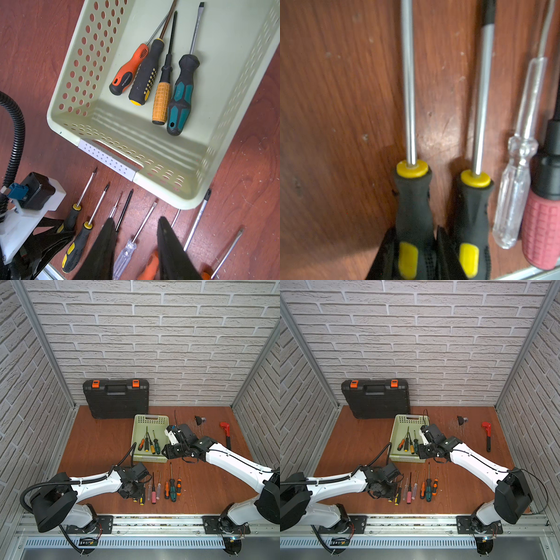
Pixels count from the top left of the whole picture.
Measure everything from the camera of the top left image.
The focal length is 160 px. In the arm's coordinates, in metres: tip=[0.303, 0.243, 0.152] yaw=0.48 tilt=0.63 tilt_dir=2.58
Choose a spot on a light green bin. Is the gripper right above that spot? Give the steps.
Light green bin: at (163, 174)
Going straight down, the gripper lands at: (161, 200)
Error right in the picture ≈ -0.005 m
Error up in the picture ≈ 0.017 m
Picture right, in the arm's axes = (cos(yaw), sin(yaw)) = (cos(0.48), sin(0.48)) = (0.887, 0.462)
Picture up, in the arm's axes = (-sin(yaw), cos(yaw)) = (-0.462, 0.887)
Move = error right × picture right + error up × picture up = -0.005 × (0.887, 0.462) + 0.017 × (-0.462, 0.887) = (-0.012, 0.013) m
Target = tip + move = (0.303, 0.243) + (-0.012, 0.013) = (0.291, 0.256) m
Length of the move = √((-0.012)² + 0.013²) = 0.018 m
Lined up (within 0.02 m)? 0.018 < 0.02, so yes
